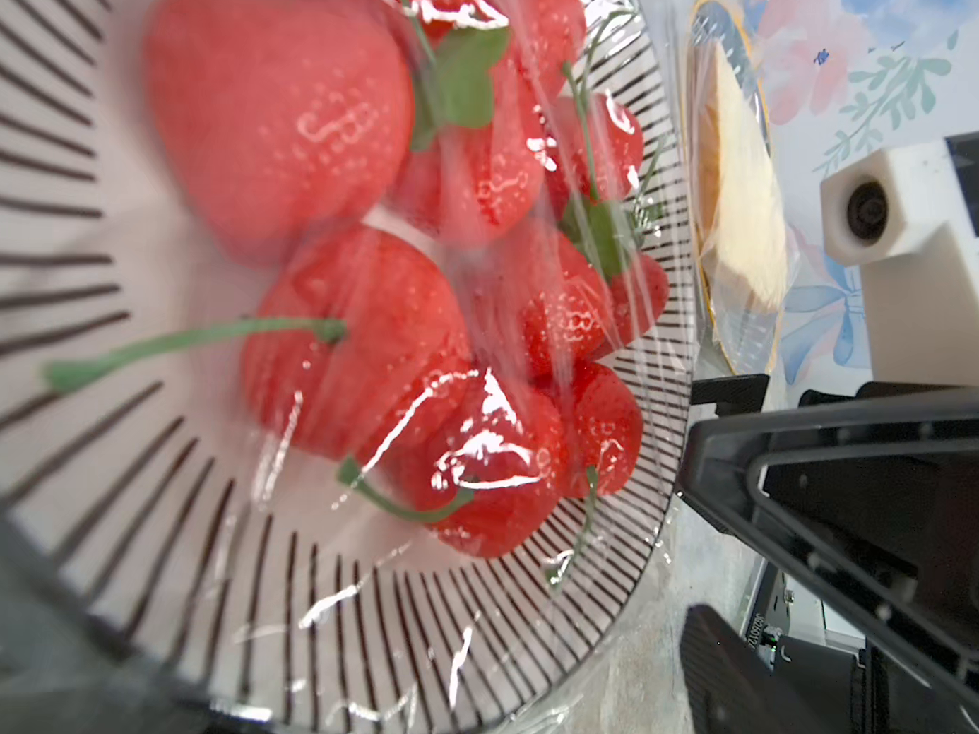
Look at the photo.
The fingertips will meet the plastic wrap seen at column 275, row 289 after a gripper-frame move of 0.04 metres left, 0.06 metres up and 0.01 metres forward.
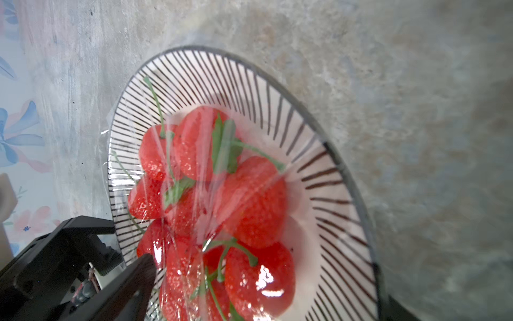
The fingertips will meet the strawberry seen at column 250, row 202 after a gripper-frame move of 0.00 metres right, 0.03 metres up and 0.01 metres forward.
